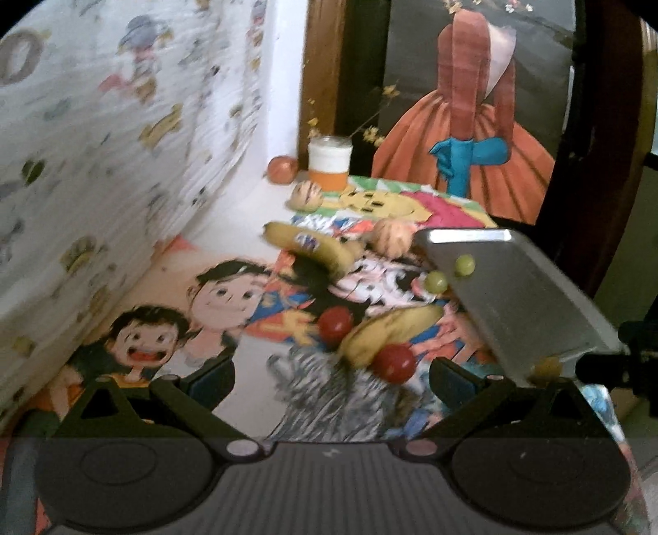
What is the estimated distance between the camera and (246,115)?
401 millimetres

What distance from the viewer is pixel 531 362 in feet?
0.79

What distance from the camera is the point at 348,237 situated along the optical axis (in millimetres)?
421

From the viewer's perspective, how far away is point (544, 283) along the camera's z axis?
0.35m

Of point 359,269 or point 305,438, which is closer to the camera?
point 305,438

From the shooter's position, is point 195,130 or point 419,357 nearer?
point 419,357

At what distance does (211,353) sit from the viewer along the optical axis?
8.91 inches

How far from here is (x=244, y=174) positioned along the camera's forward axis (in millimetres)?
529

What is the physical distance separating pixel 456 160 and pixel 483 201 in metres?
0.16

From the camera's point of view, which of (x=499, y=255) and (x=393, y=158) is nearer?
(x=499, y=255)

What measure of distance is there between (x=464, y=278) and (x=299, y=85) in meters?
0.52

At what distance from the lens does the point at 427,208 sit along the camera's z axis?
55.9 cm

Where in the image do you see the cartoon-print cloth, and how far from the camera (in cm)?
(263, 329), 25.0 cm

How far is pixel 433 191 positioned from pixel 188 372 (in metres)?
0.61

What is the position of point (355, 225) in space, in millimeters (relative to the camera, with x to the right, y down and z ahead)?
(34, -89, 442)

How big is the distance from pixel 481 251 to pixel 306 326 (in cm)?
29.3

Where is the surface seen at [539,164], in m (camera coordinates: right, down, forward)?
(0.662, -0.386, 0.754)

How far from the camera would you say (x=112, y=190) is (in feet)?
0.61
